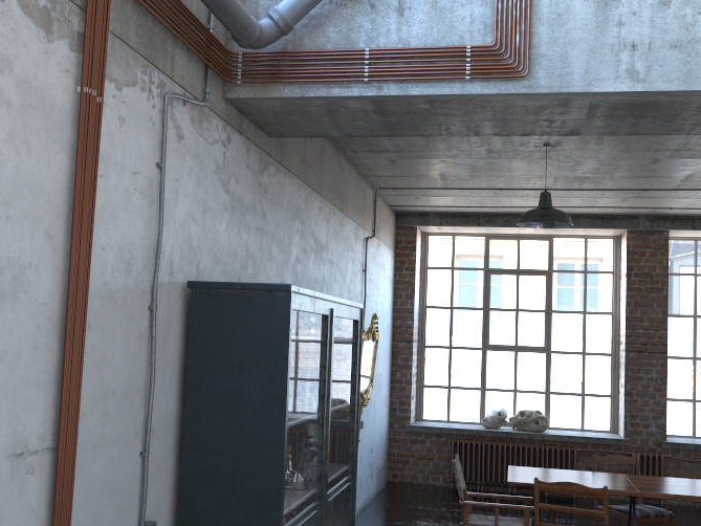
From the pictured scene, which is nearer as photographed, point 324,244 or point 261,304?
point 261,304

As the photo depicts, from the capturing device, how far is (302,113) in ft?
19.1

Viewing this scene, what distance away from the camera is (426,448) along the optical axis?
13.4 m

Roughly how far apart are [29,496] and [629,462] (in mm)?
7369

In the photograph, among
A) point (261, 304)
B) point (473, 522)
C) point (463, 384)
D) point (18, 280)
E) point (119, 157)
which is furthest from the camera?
point (463, 384)

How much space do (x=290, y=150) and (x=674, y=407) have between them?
869 centimetres

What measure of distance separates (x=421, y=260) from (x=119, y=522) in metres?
10.4

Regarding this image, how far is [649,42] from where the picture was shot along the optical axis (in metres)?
5.11

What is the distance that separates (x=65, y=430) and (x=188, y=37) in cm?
230

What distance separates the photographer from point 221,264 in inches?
219

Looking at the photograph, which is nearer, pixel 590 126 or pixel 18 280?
pixel 18 280

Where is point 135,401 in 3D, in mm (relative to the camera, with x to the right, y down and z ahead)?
(-1010, 653, 4324)

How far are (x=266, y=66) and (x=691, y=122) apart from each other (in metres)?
2.59

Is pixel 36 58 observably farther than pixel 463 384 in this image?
No

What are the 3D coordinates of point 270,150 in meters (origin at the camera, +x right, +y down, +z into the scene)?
(-0.57, -0.81, 6.62)

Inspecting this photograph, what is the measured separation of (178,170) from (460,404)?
10.00 m

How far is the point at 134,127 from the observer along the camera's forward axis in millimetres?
4231

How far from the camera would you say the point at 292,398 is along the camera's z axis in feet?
16.5

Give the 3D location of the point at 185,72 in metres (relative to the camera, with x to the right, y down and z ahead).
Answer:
(-0.87, -1.01, 4.88)

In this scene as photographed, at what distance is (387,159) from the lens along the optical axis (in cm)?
969

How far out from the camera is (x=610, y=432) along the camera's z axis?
13.7m

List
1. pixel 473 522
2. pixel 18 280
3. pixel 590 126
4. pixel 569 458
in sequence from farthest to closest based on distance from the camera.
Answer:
pixel 569 458 > pixel 473 522 > pixel 590 126 > pixel 18 280

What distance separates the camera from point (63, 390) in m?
3.53
